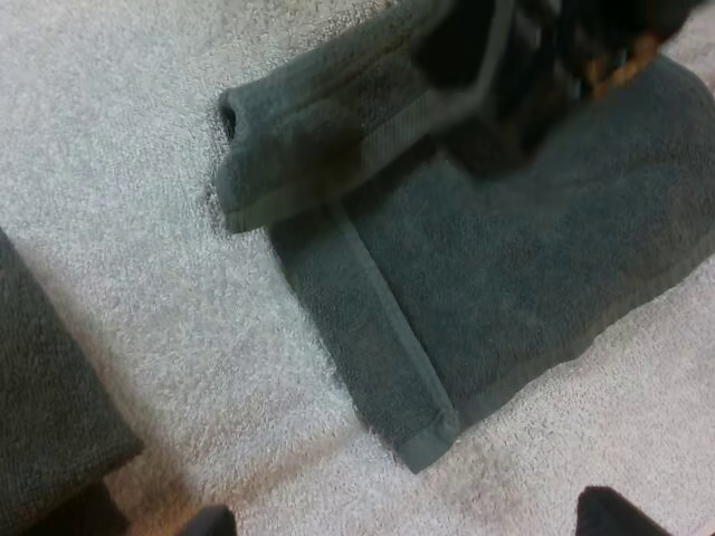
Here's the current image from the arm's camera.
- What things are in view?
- Two dark grey-green cloths, a pale fuzzy fabric, and blurry dark gripper parts are in view.
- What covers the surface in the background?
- It is covered by a pale, fuzzy fabric.
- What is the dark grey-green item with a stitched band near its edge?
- A partly folded towel
- Tell me which of the spot at <301, 146> and pixel <685, 108> is more distant from the lens.
- pixel <685, 108>
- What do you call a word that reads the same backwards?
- A palindrome
- Where along the depth axis is pixel <51, 346>, counting from the camera?
- 9.2 in
